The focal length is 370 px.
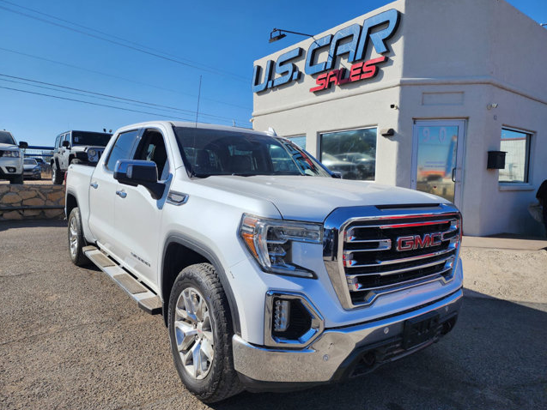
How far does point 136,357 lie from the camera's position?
2.90 m

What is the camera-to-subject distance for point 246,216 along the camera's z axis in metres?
2.00

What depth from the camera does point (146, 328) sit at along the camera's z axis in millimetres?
3407

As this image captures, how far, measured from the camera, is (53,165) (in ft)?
48.1

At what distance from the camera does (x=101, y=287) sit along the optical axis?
14.4 ft

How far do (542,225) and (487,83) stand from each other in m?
4.28

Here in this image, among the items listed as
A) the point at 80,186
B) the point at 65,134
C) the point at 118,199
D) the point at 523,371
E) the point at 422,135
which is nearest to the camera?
the point at 523,371

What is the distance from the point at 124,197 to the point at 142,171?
3.03 ft

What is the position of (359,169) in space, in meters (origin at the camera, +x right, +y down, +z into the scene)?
(2.20, -0.91, 9.53)

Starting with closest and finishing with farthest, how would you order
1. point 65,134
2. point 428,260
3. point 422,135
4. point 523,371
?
point 428,260 < point 523,371 < point 422,135 < point 65,134

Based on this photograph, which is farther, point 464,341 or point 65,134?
point 65,134

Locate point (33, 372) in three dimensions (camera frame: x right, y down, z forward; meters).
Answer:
(-1.70, 1.19, 2.63)

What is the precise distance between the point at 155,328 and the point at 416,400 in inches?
88.4

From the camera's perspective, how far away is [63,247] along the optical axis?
646 cm

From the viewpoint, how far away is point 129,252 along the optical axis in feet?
11.1

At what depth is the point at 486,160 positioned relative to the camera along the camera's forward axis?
8.09m

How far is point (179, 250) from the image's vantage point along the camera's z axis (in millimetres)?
2667

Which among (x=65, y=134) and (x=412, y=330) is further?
(x=65, y=134)

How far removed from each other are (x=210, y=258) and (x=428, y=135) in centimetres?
750

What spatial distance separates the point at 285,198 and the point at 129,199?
182cm

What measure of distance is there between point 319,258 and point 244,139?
2015 mm

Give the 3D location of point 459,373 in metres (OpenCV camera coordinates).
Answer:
(1.42, 1.29, 2.84)
